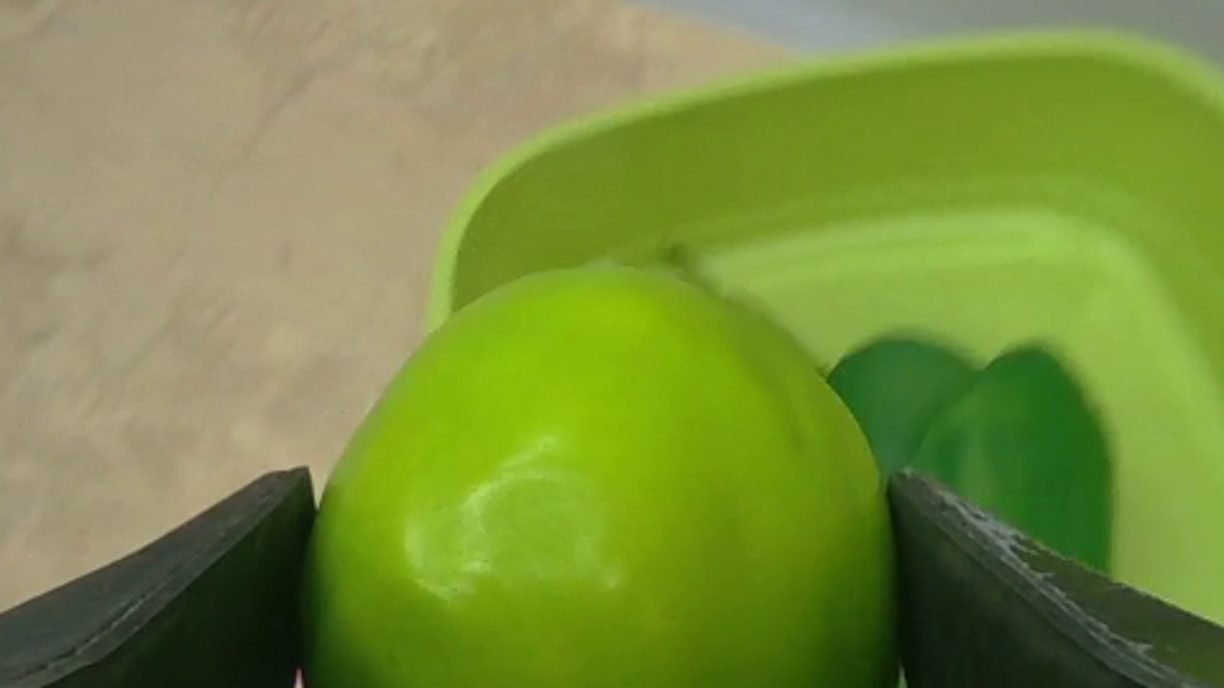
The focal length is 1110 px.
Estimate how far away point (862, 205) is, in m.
0.43
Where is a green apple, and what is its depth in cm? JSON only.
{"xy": [601, 543], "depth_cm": 10.3}
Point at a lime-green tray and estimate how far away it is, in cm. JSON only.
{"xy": [1151, 264], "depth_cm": 40.2}
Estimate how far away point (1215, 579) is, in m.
0.34
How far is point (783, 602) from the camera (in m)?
0.11
